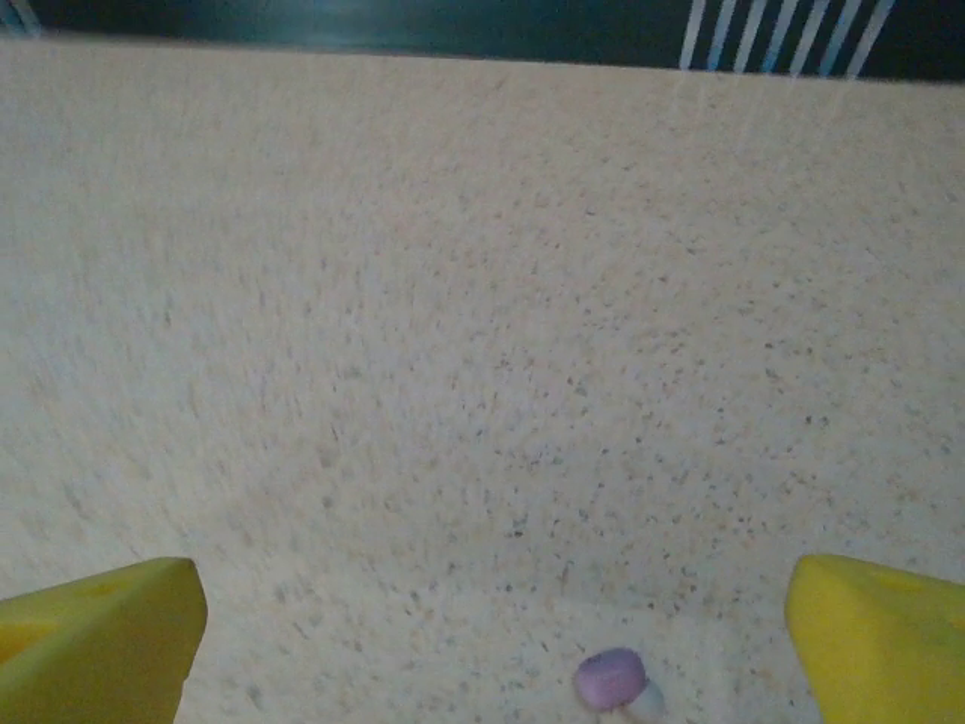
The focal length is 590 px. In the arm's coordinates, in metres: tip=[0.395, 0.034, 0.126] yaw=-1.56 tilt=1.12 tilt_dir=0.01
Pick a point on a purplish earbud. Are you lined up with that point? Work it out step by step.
Purplish earbud: at (611, 679)
Spot straight below the gripper: (494, 704)
Error right in the image ≈ 0.035 m
Error up in the image ≈ 0.005 m
Image right, in the arm's axes = (cos(yaw), sin(yaw)) = (cos(-1.56), sin(-1.56)) = (0.011, -1.000)
Image up, in the arm's axes = (-sin(yaw), cos(yaw)) = (1.000, 0.011)
Move = error right × image right + error up × image up = 0.035 × (0.011, -1.000) + 0.005 × (1.000, 0.011) = (0.005, -0.035) m
Goal = tip + move = (0.395, 0.034) + (0.005, -0.035) = (0.400, -0.001) m
Length of the move = √(0.005² + (-0.035)²) = 0.035 m
Lined up (within 0.02 m)? 0.035 ≥ 0.02, so no
